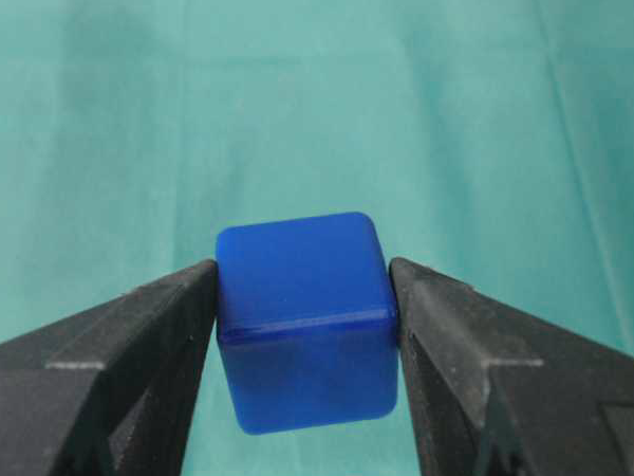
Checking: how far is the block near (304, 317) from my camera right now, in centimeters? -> 13.9
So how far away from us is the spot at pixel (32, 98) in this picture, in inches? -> 16.3
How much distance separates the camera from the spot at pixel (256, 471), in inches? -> 13.0
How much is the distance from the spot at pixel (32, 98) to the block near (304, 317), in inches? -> 13.3
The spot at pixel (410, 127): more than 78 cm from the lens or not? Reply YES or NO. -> NO
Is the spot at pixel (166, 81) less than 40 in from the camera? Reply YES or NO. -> YES
